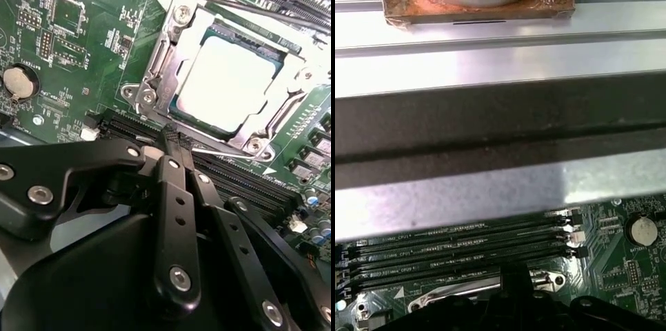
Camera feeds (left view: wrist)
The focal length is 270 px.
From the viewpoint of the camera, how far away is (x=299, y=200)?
18.2 cm

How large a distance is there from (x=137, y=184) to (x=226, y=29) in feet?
0.28

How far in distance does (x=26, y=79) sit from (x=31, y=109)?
0.03m

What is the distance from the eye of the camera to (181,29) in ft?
0.45

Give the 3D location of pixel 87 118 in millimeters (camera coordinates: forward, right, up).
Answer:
(158, -45, 27)

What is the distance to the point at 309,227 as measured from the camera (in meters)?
0.20

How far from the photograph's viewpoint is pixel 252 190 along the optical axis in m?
0.19

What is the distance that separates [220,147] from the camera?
0.17 meters

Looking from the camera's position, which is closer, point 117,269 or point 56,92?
point 117,269

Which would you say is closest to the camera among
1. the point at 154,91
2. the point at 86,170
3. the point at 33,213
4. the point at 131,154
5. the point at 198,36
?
the point at 33,213

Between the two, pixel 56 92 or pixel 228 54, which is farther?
pixel 56 92

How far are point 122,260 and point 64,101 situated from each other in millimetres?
135

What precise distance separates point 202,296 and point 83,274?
3.1 cm

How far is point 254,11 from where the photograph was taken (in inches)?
5.13

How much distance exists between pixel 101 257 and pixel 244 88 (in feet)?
0.38

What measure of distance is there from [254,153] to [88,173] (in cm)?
11.2

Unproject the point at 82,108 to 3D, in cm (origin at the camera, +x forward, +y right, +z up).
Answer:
(17.5, -5.4, 3.7)

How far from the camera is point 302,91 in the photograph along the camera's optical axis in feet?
0.48

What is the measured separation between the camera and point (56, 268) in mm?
59

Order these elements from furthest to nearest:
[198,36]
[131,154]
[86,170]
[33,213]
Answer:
[198,36] > [131,154] > [86,170] > [33,213]

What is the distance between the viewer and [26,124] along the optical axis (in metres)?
0.19

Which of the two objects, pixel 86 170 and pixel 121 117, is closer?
pixel 86 170

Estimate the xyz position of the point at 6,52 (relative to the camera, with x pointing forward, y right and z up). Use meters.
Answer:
(0.160, -0.098, 0.069)
